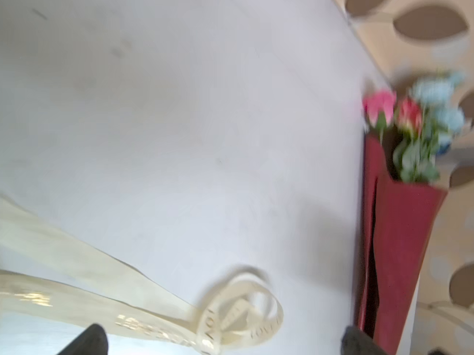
- What's the sideways correction so the jaws line up with the cream printed ribbon, in cm?
- 7.7 centimetres left.
- Compute the distance along the gripper's forward axis from the finger tips to the cream printed ribbon. Answer in cm.
- 9.5 centimetres.
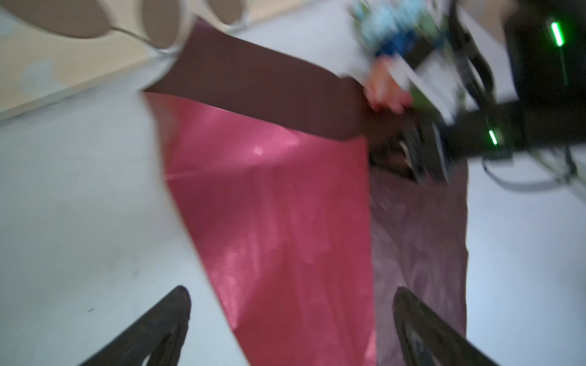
- What's the sideways correction so the jaws line up with the red wrapping sheet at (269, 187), in cm?
- 2.9 centimetres left.
- Compute the distance along the gripper's forward axis from the finger tips to the red wrapping sheet. Answer in cm.
- 19.9 centimetres.
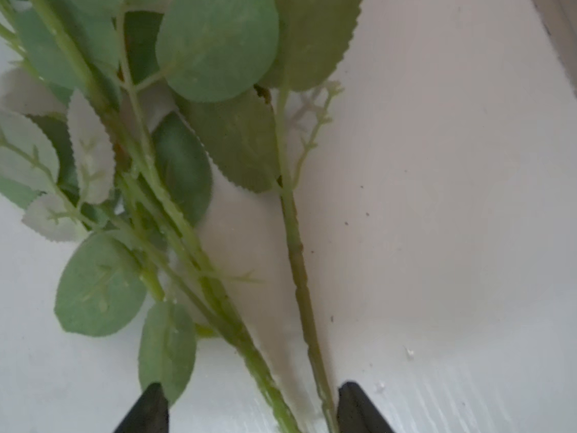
- What's the sideways correction so the jaws line up with the stem at (294, 244), in cm?
- 1.6 centimetres right.
- Compute the distance along the gripper's forward axis from the finger tips to the stem at (294, 244). Answer in cm.
- 3.6 centimetres.
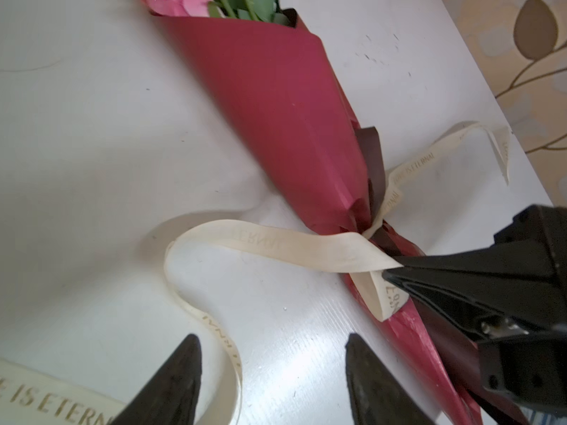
- What's the sideways correction so the jaws line up with the red wrapping sheet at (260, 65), in cm?
- 0.9 centimetres left.
- Compute the distance along the gripper's forward axis from the finger tips to the red wrapping sheet. Answer in cm.
- 14.8 centimetres.
